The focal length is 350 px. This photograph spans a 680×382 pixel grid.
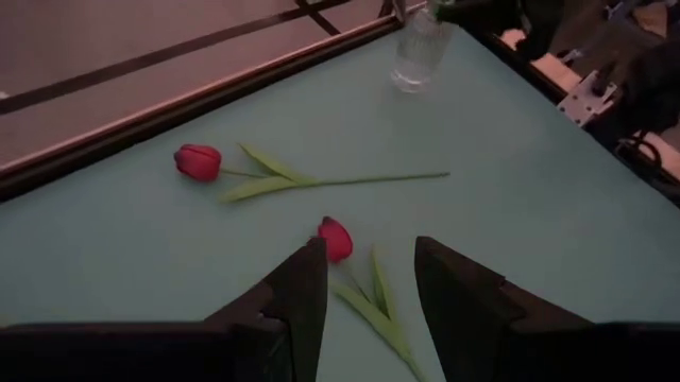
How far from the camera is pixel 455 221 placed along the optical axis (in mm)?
429

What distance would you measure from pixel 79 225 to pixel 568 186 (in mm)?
615

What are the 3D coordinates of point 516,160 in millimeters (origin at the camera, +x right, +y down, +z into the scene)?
(258, -50, 507)

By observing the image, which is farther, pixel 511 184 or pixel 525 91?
pixel 525 91

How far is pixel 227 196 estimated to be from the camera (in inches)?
14.60

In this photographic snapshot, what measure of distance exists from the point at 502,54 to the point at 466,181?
0.314 meters

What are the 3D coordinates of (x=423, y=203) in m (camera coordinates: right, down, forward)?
(0.101, 0.011, 0.431)

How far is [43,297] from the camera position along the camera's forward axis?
0.290m

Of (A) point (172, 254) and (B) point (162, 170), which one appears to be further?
(B) point (162, 170)

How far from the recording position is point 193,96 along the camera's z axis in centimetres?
41.4

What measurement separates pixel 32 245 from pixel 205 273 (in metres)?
0.153

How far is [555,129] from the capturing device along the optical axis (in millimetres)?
561

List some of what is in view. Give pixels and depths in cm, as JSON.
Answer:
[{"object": "dark red tulip", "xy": [335, 239], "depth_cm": 35.7}]

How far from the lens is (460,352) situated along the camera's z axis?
0.075 metres

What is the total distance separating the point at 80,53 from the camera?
1469mm

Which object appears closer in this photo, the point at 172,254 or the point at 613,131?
the point at 172,254

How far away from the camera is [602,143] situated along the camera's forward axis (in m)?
0.555

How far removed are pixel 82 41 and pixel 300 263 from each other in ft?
6.371
